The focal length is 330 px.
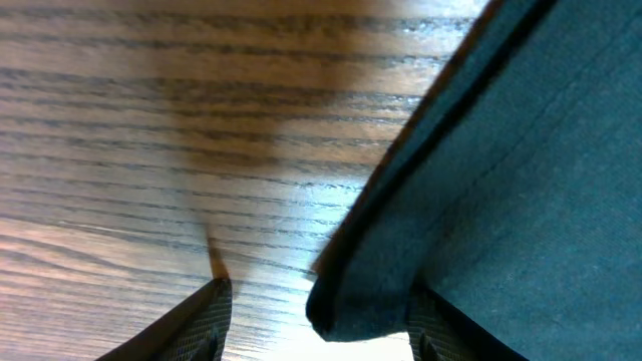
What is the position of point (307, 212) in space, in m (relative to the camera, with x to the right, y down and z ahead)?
(-0.003, 0.007, 0.078)

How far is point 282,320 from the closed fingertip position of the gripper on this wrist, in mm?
18

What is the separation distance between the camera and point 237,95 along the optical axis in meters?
0.061

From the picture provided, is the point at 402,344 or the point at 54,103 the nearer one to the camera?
the point at 54,103

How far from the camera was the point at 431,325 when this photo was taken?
7.8cm

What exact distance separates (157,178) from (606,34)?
89 millimetres

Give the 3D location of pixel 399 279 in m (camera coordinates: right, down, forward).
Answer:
(0.021, 0.026, 0.087)

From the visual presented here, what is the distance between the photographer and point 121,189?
75mm

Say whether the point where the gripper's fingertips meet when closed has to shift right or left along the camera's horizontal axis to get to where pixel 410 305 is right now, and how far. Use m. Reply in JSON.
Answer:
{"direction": "right", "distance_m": 0.027}

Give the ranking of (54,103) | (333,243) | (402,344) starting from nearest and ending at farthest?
(54,103)
(333,243)
(402,344)

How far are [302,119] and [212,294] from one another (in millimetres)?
50

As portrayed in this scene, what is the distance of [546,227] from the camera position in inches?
3.04

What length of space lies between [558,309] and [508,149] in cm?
6.4

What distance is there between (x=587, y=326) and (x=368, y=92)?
0.344 ft

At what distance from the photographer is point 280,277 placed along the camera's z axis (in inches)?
3.62

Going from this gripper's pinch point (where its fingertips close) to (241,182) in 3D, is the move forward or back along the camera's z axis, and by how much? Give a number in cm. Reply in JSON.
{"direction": "back", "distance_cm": 2.2}

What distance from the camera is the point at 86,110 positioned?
0.064 metres

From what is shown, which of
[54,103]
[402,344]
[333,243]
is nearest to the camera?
[54,103]

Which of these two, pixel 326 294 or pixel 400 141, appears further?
pixel 326 294

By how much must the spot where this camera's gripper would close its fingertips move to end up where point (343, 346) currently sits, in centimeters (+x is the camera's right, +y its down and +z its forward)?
(0.8, 2.4, 1.8)

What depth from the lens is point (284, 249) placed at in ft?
0.280

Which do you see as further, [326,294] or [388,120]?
[326,294]

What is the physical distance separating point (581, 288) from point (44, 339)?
17.5 centimetres

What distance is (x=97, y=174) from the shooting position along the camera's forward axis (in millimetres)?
73

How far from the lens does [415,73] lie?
58mm

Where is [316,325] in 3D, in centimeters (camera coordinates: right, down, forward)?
(-0.2, 4.3, 9.8)

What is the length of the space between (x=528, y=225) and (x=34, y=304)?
0.476 feet
